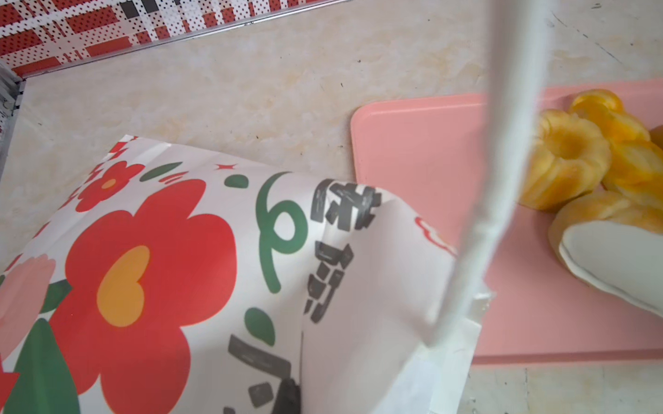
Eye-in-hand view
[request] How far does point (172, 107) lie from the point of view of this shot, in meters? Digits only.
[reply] 0.393
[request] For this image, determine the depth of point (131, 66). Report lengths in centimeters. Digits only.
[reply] 43.3
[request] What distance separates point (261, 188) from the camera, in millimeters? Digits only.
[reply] 147
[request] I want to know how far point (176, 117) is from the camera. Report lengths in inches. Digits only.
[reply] 15.1
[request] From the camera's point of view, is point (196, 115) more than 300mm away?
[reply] Yes.
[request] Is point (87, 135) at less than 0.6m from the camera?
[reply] Yes.
